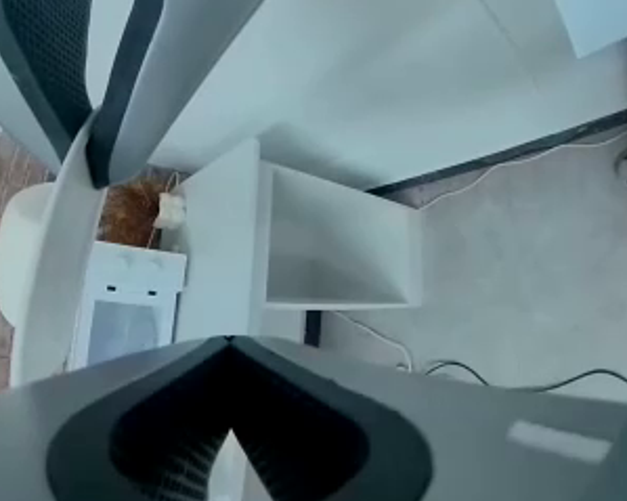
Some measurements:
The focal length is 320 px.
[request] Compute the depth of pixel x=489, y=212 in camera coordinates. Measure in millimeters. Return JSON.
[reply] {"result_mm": 932}
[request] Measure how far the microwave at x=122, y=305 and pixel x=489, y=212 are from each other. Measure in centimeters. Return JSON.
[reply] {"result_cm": 103.7}
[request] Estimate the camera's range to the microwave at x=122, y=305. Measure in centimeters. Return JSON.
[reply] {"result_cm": 66.4}
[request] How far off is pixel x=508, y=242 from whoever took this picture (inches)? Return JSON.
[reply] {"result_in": 34.9}
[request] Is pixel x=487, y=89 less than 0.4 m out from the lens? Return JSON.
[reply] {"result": false}
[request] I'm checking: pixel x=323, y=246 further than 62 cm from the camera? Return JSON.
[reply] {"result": true}
